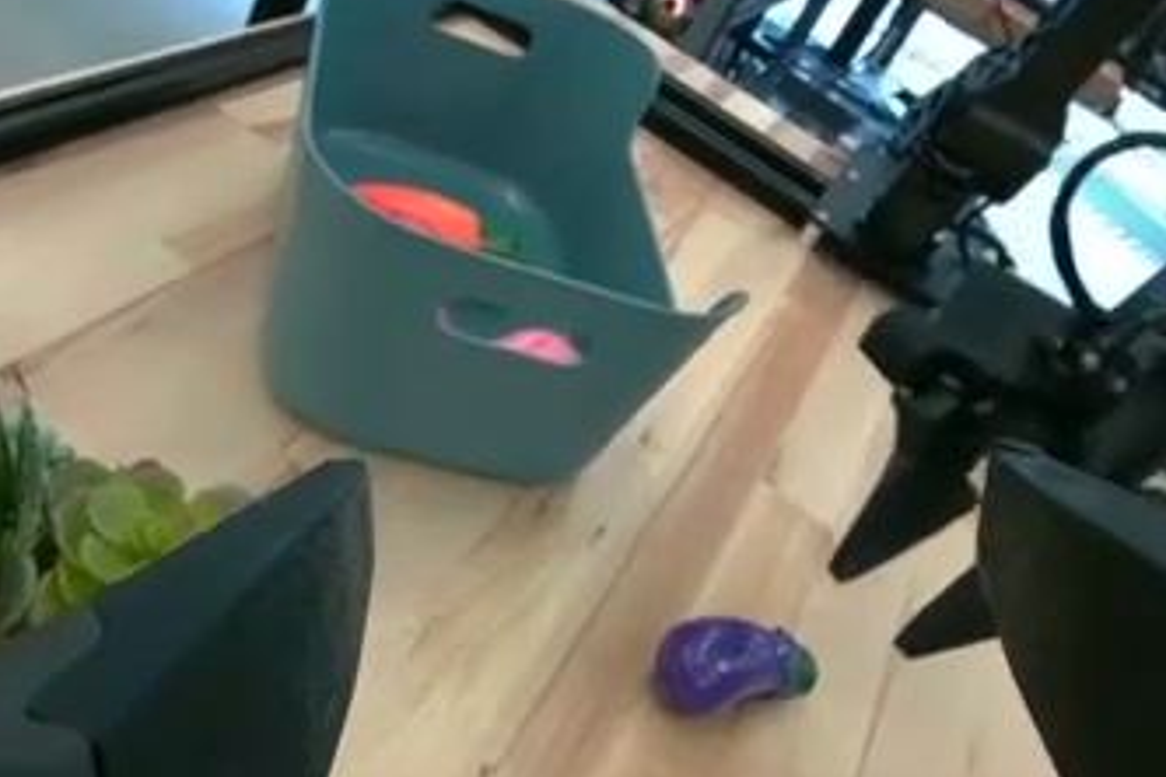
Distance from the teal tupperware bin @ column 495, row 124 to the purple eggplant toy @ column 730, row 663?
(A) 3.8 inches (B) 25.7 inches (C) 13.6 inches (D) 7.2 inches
(C)
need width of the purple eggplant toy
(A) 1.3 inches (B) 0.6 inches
(A)
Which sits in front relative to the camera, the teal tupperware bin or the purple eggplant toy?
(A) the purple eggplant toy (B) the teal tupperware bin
(A)
